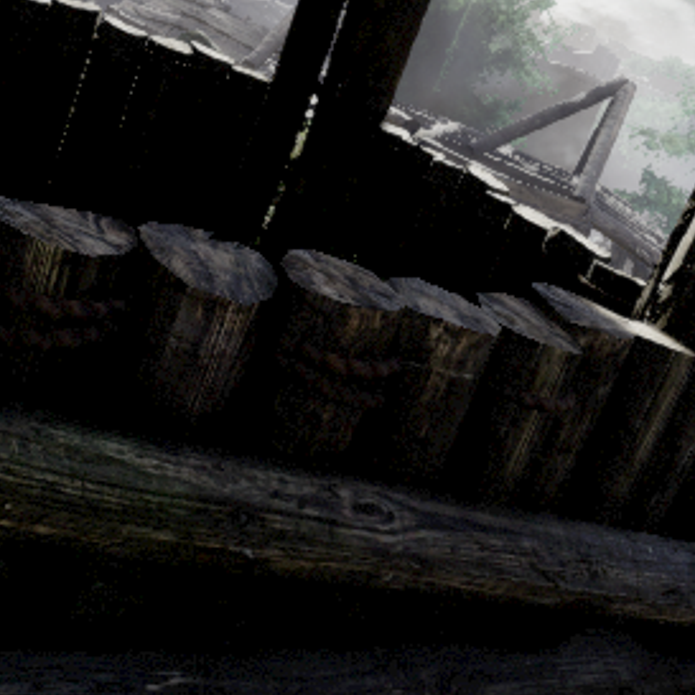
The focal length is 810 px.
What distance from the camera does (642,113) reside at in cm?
7588

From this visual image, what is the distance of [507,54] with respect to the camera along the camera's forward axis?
3427 centimetres

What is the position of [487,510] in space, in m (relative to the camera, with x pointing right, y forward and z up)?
(0.32, 2.01, -0.37)

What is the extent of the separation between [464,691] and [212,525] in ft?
3.16

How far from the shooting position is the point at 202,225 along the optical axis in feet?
16.8

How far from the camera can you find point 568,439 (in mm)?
2212

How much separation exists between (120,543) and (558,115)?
75.4 ft

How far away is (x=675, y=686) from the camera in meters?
2.65

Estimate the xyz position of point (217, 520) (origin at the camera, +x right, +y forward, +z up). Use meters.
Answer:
(-0.24, 1.52, -0.31)

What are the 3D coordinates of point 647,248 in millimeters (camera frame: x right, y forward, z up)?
(6999, 19858, 2458)

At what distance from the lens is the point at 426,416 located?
6.01 ft

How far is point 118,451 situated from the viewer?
141 cm

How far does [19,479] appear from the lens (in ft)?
4.28

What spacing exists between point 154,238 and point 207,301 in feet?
0.62

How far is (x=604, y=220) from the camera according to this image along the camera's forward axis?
19.9 metres
